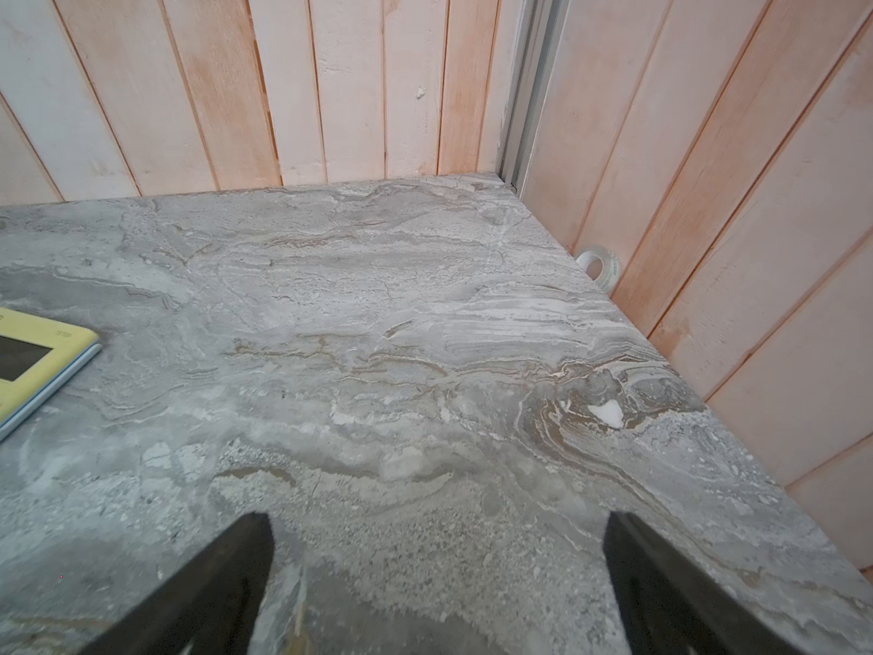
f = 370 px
**In this picture, the yellow calculator @ (9, 356) is left of the gripper or right?**
Relative to the end effector, the yellow calculator @ (9, 356) falls on the left.

**If we only count the gripper's forward direction, how far is the yellow calculator @ (9, 356) from the fingertips?**
Depth-wise, along the approach, the yellow calculator @ (9, 356) lies in front of the fingers by 107 mm.

